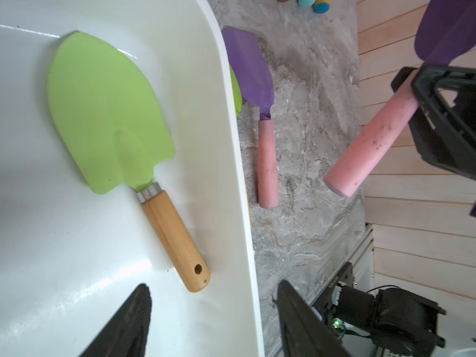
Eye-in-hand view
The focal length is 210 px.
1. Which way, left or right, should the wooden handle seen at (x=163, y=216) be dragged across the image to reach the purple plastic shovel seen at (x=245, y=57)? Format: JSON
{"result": "right"}
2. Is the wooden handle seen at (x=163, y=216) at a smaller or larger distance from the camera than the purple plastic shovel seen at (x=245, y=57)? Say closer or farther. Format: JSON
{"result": "closer"}
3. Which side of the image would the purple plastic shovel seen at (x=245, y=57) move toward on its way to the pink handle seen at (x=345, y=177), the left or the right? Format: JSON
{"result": "right"}
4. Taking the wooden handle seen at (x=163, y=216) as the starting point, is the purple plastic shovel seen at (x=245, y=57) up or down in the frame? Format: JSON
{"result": "up"}
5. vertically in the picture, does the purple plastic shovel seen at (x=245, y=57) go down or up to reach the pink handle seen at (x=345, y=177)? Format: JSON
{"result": "down"}
